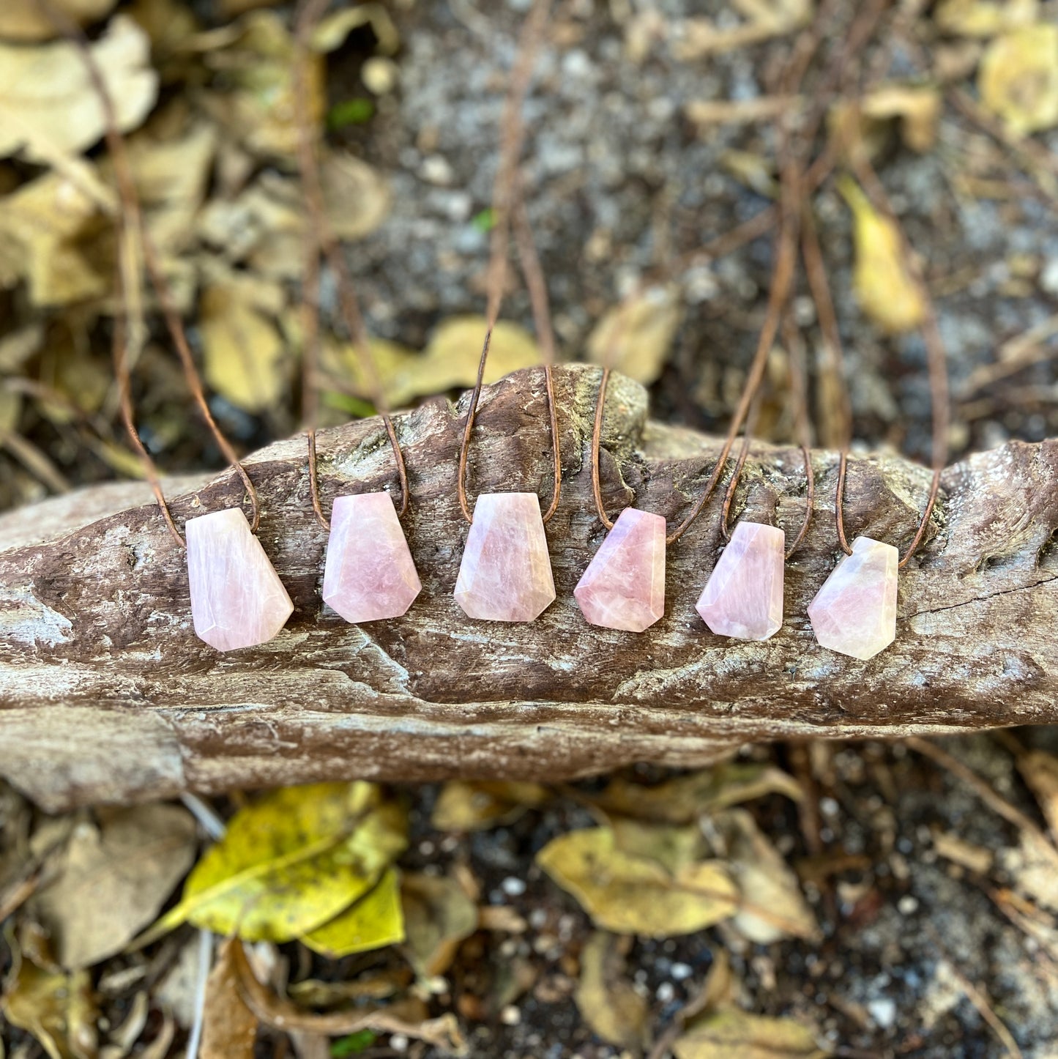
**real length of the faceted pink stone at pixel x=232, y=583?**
0.029 metres

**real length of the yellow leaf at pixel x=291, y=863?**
0.072 metres

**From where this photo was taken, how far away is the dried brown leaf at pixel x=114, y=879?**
0.393 metres

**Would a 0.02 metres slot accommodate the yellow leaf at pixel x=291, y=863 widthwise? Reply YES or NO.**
NO

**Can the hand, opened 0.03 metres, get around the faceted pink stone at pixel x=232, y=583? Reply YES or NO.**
YES

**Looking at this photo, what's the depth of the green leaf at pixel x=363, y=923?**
0.381 metres

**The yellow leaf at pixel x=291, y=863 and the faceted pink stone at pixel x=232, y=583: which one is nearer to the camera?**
the faceted pink stone

